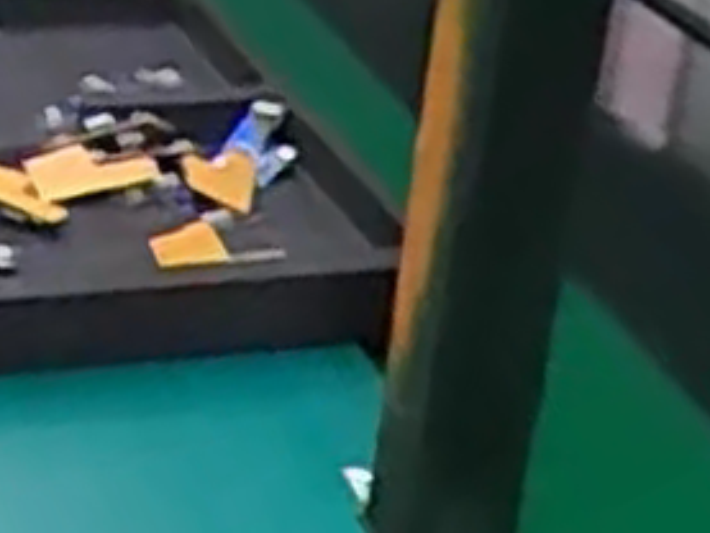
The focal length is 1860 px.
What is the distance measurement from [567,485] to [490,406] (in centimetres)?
3.8

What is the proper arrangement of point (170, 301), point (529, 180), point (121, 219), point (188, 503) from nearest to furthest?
point (529, 180) → point (188, 503) → point (170, 301) → point (121, 219)

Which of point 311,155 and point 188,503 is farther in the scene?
point 311,155

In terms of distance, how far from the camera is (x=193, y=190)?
2.942 ft

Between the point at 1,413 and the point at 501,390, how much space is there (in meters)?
0.20

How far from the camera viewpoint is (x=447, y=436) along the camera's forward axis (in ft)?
2.22

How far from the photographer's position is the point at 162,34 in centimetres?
110.4

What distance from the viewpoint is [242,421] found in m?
0.73

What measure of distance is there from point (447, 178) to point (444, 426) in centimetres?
9.6

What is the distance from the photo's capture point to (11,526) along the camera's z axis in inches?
26.56

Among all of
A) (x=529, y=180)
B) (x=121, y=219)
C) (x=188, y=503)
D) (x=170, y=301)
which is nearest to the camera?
(x=529, y=180)

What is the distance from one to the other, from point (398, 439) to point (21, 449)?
0.14 meters

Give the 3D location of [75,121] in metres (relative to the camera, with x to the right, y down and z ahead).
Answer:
(-0.144, -0.075, 0.955)

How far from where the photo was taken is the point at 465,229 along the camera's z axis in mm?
643

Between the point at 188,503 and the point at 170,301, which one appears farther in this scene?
the point at 170,301

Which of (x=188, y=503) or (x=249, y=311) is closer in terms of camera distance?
(x=188, y=503)

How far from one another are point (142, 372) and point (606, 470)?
0.690 ft

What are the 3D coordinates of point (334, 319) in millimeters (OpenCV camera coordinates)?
(-9, 23, 802)

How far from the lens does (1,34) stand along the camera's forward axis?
1.10 m

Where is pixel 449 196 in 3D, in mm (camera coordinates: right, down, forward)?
(32, -24, 639)

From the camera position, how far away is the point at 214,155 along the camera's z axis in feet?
3.04

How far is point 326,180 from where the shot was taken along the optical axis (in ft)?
3.16

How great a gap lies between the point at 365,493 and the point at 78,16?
0.49 m
